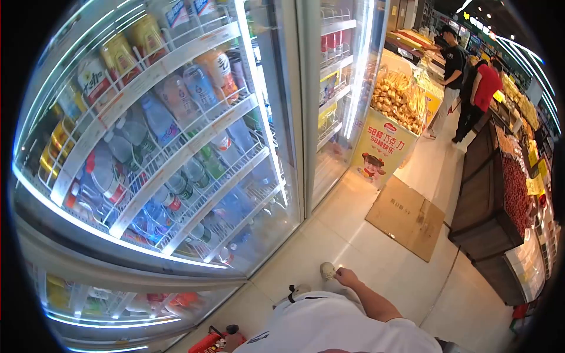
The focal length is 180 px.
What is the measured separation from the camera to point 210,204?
2.132ft

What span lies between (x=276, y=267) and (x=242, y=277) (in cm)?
38.8

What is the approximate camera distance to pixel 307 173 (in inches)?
31.93

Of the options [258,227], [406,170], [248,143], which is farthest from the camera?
[406,170]

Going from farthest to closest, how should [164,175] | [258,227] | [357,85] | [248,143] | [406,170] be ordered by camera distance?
[406,170] → [258,227] → [357,85] → [248,143] → [164,175]

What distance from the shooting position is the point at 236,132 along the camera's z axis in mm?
636

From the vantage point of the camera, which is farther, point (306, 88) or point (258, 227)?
point (258, 227)

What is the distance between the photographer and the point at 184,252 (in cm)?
85.3

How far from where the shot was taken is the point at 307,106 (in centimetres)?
48.4

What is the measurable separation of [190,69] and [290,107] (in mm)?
288

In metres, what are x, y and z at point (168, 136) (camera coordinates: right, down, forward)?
(-0.344, -0.123, 0.422)

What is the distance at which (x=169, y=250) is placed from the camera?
1.919 feet

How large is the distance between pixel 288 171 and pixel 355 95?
0.693 metres

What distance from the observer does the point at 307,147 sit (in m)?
0.645

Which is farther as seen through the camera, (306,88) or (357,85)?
(357,85)

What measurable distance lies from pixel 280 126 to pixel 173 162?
0.336 meters

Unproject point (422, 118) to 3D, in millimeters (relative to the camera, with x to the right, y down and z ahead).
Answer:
(880, -400, 899)

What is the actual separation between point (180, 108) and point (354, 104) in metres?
1.033

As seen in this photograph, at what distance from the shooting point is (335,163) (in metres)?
1.570

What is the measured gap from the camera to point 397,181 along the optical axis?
1571mm

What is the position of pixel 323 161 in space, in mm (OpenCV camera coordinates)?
(282, -151, 1461)

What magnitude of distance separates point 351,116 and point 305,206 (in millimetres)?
697
